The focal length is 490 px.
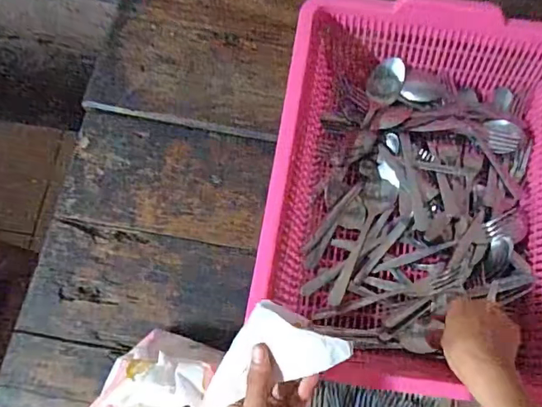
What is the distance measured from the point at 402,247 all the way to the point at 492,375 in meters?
0.20

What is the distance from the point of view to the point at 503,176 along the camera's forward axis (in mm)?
541

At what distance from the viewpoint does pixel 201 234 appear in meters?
0.61

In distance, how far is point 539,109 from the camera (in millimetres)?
549

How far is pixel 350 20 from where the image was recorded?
21.48 inches

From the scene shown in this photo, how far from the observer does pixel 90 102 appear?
68.5 cm

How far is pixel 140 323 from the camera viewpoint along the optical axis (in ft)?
1.93

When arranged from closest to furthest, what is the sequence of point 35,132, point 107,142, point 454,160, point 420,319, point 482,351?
point 482,351 → point 420,319 → point 454,160 → point 107,142 → point 35,132

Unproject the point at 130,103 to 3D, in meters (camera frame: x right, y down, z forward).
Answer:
(-0.172, -0.124, 0.681)

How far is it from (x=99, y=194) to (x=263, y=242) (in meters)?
0.27

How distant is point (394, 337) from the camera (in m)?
0.50

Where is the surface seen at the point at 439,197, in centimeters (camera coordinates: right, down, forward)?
(19.5, -0.7, 54.3)

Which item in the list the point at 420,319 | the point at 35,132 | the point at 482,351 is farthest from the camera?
the point at 35,132

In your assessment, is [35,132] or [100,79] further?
[35,132]

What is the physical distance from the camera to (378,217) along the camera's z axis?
55.3cm

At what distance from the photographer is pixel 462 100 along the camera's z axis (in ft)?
1.90

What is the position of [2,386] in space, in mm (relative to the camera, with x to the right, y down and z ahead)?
(-287, 203, 589)

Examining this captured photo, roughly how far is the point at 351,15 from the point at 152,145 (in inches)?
11.44

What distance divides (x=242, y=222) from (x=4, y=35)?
5.119 ft

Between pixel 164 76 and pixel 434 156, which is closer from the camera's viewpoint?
pixel 434 156

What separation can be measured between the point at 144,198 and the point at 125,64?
18.4cm

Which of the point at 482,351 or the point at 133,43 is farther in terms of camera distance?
the point at 133,43
